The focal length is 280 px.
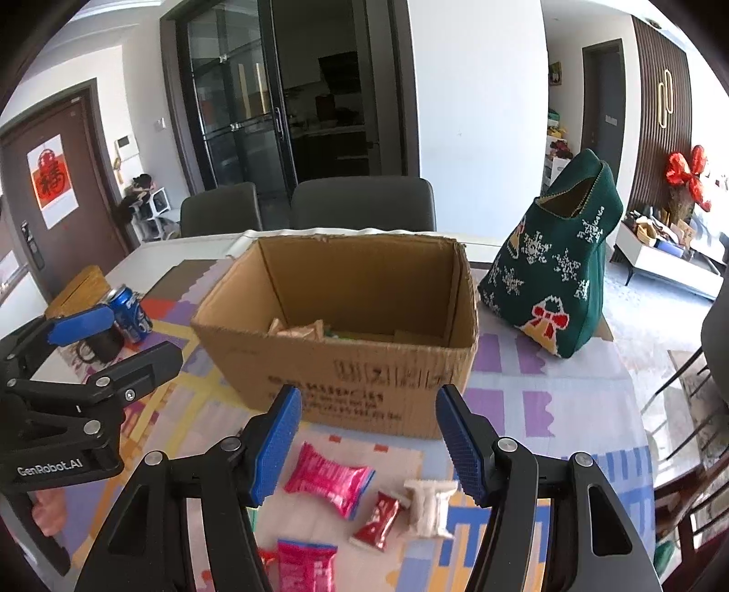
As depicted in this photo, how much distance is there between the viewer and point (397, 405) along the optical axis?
217 mm

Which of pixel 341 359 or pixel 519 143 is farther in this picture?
pixel 519 143

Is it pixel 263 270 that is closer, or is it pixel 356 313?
pixel 263 270

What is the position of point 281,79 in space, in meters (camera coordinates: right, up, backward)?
(-0.474, 1.271, -1.075)

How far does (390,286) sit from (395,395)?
0.474 ft

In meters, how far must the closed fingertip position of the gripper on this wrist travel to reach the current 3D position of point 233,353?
0.143

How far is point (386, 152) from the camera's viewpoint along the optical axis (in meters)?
1.364

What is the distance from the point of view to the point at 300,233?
655 mm

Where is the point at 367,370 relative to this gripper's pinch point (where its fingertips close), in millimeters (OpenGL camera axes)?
(-2, -2, -59)

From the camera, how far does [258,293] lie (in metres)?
0.319

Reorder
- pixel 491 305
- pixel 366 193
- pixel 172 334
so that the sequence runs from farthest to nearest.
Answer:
pixel 366 193, pixel 172 334, pixel 491 305

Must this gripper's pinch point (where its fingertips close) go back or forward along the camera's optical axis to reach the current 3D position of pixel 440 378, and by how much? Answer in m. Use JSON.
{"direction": "forward", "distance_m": 0.051}

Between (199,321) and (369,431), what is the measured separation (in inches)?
7.73

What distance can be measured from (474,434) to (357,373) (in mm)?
120

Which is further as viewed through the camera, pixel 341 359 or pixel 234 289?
pixel 234 289

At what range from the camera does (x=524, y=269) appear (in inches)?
11.35

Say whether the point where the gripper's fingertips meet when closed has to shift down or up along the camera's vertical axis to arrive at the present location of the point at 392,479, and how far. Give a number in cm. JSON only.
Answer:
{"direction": "down", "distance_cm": 12.4}

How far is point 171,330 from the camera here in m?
0.433

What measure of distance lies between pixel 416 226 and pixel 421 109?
0.776m

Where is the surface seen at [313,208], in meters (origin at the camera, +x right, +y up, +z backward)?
(-0.142, 0.269, -0.675)

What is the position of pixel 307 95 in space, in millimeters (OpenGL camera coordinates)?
(-774, 2776, -2722)

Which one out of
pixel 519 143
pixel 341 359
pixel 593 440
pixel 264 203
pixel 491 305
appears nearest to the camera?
pixel 341 359

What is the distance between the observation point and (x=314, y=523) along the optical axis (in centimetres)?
20.8

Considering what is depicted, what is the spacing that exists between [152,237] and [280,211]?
1107mm

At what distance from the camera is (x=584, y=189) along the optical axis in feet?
0.747

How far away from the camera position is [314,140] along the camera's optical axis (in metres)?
2.901

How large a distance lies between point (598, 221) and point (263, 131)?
1705 millimetres
